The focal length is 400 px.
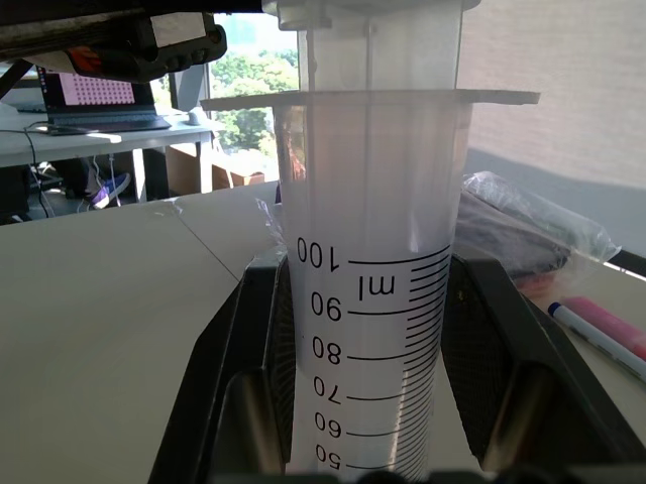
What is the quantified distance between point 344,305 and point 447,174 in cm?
3.0

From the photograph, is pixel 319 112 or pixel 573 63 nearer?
pixel 319 112

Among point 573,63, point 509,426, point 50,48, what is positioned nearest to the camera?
point 509,426

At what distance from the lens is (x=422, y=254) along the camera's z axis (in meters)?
0.071

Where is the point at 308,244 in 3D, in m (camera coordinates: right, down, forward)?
(-0.002, 0.000, 0.074)

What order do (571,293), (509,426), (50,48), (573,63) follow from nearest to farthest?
(509,426) < (50,48) < (571,293) < (573,63)

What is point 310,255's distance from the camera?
0.074m

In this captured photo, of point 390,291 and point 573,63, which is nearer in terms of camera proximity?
point 390,291

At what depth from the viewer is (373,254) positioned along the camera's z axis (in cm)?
6.9

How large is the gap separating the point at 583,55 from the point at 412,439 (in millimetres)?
747

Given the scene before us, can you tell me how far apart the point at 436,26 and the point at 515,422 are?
2.58 inches

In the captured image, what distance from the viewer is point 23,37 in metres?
0.080

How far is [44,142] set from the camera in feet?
3.354

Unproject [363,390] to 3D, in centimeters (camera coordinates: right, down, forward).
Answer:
(0.9, 3.0, 8.0)

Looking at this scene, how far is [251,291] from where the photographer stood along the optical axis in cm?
7.5

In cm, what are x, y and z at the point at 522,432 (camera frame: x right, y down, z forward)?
(3.2, 3.0, 6.2)

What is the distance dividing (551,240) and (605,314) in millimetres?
84

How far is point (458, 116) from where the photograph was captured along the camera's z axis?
6.7cm

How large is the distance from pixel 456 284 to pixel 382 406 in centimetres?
2.9

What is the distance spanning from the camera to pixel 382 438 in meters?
0.085

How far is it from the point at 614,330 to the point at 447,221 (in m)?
0.386

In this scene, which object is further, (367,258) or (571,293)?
(571,293)

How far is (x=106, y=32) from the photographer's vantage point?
0.308ft
